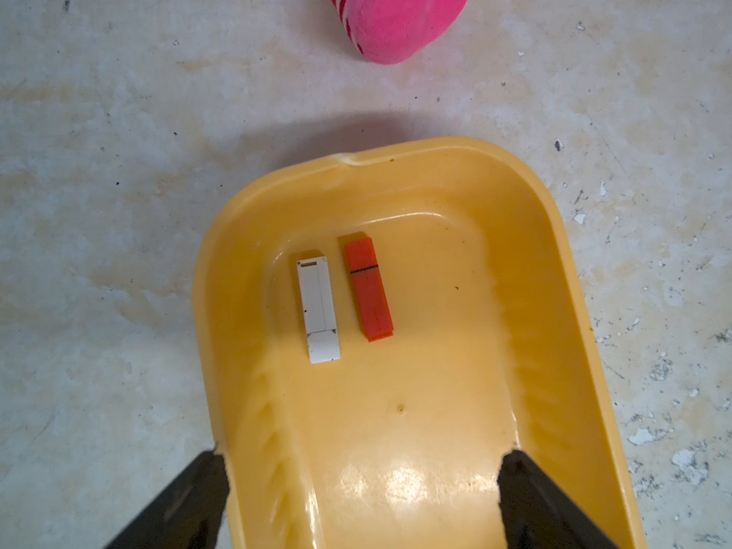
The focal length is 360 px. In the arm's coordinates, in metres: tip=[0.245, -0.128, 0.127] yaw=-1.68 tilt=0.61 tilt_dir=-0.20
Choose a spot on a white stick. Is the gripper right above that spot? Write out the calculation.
White stick: at (318, 310)
Spot straight below the gripper: (359, 386)
Error right in the picture: about -0.024 m
Error up in the picture: about 0.041 m
Picture right, in the arm's axes = (cos(yaw), sin(yaw)) = (cos(-1.68), sin(-1.68)) = (-0.109, -0.994)
Picture up, in the arm's axes = (-sin(yaw), cos(yaw)) = (0.994, -0.109)
Move = error right * picture right + error up * picture up = -0.024 * (-0.109, -0.994) + 0.041 * (0.994, -0.109) = (0.043, 0.019) m
Target = tip + move = (0.245, -0.128) + (0.043, 0.019) = (0.288, -0.109) m
Length of the move = sqrt(0.043^2 + 0.019^2) = 0.047 m
Lined up (within 0.02 m)? 0.047 >= 0.02, so no
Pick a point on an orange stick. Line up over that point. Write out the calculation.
Orange stick: at (370, 290)
Spot straight below the gripper: (359, 386)
Error right in the picture: about 0.005 m
Error up in the picture: about 0.051 m
Picture right, in the arm's axes = (cos(yaw), sin(yaw)) = (cos(-1.68), sin(-1.68)) = (-0.109, -0.994)
Picture up, in the arm's axes = (-sin(yaw), cos(yaw)) = (0.994, -0.109)
Move = error right * picture right + error up * picture up = 0.005 * (-0.109, -0.994) + 0.051 * (0.994, -0.109) = (0.050, -0.011) m
Target = tip + move = (0.245, -0.128) + (0.050, -0.011) = (0.295, -0.139) m
Length of the move = sqrt(0.050^2 + (-0.011)^2) = 0.051 m
Lined up to begin with (within 0.02 m)? 0.051 >= 0.02, so no
